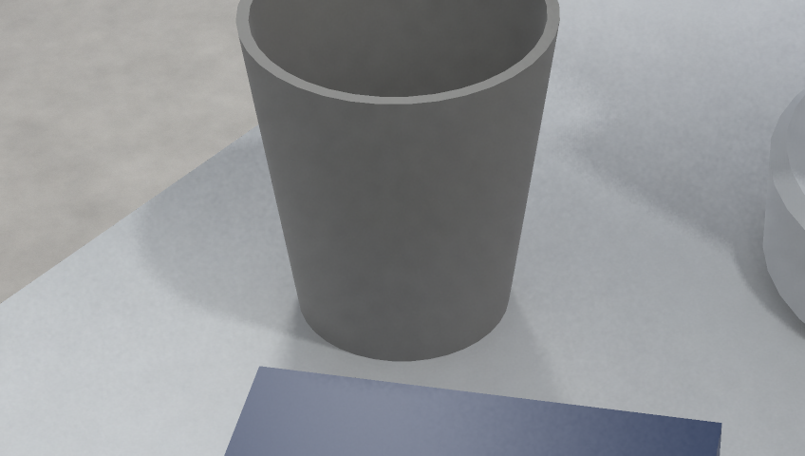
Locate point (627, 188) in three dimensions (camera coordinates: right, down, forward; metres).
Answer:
(0.060, -0.011, 0.743)

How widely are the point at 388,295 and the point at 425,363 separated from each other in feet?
0.08

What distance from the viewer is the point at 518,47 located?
0.68 m

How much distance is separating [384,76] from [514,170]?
0.195ft

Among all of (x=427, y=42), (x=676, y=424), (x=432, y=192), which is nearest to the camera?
(x=676, y=424)

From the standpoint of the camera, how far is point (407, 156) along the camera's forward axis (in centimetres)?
63.7

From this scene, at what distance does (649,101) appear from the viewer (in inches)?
30.54

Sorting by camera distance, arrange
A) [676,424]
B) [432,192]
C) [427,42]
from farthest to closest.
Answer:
[427,42] > [432,192] > [676,424]

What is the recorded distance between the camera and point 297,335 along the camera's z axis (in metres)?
0.69

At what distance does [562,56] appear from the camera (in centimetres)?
79.4

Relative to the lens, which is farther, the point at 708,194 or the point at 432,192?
the point at 708,194

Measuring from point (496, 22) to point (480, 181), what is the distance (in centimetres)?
5.3

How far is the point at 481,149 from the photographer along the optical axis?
64.3 cm

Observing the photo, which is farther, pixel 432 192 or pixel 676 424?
pixel 432 192

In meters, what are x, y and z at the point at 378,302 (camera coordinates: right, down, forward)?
(-0.006, 0.018, 0.672)

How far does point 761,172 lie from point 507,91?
13.4 centimetres

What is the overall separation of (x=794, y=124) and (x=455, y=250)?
3.99 inches

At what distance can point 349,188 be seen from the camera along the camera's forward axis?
64.7cm

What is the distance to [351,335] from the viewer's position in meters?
0.68

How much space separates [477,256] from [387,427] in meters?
0.08

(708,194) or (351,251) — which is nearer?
(351,251)

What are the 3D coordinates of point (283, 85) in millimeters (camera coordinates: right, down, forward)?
(-27, -33, 636)

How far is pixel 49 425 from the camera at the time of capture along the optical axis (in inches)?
26.35
